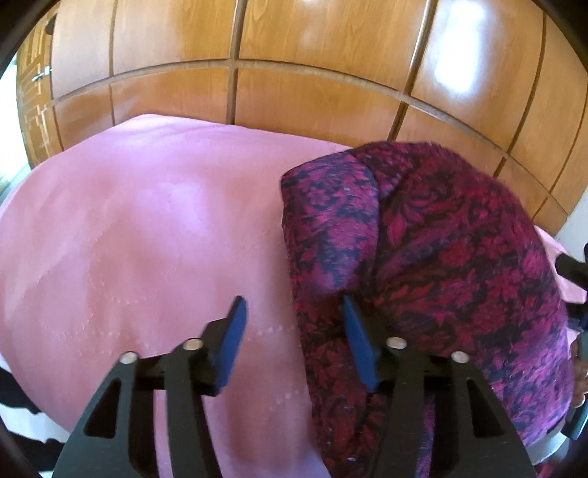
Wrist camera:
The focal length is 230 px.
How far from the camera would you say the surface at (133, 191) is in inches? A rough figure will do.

10 inches

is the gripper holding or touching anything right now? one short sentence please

the right jaw is up against the dark red and purple patterned cloth, but it's not clear if the gripper has hold of it.

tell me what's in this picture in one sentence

a gripper with black and blue jaws is in front of a rounded pink surface like a bed, with a dark floral cloth bunched on the right and shiny wooden panels behind.

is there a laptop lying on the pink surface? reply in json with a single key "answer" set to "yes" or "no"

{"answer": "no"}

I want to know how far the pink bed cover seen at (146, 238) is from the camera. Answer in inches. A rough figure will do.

8 inches

